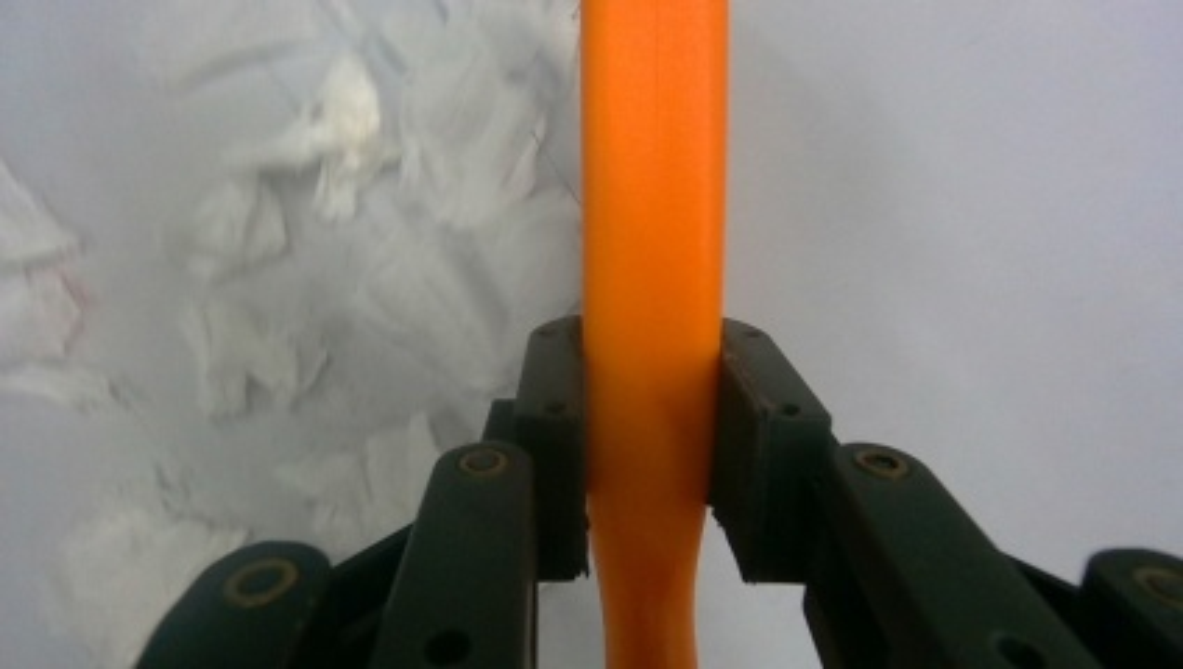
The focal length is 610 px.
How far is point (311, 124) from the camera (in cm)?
19.0
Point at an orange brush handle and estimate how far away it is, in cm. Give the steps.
Pixel: (654, 40)
Edges: (584, 334), (718, 334)
Apparent span = 718 - 584 = 134 px
Actual span ≈ 2.0 cm
Depth = focal length × actual span / apparent span = 610 × 2.0 / 134 = 9.1 cm
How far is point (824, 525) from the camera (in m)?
0.07
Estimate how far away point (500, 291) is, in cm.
18.7
